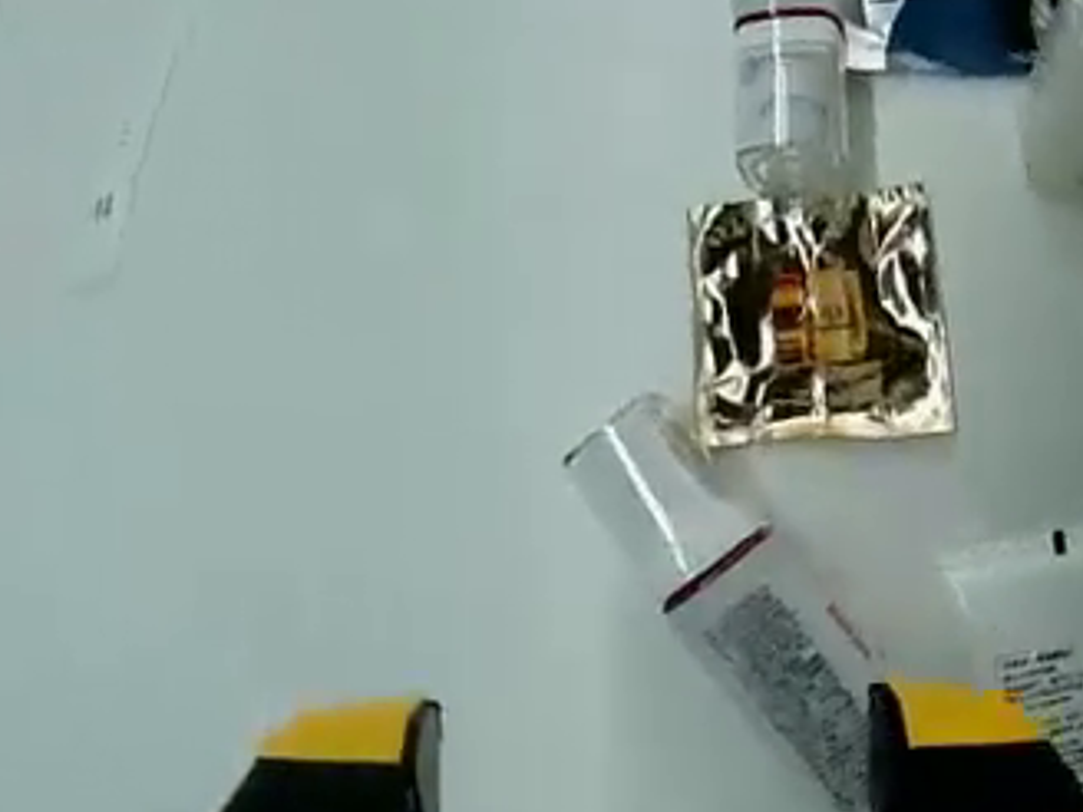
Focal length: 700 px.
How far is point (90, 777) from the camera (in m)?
0.226
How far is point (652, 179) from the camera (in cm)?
19.1
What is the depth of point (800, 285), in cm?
17.2
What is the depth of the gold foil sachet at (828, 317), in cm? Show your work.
True size ≈ 6.2 cm
Endpoints: (699, 328), (939, 308)
Size in the image = √((939 − 699)² + (328 − 308)²) = 241 px
Distance from the camera = focal length × true size / size in the image = 700 × 6.2 / 241 = 18.0 cm
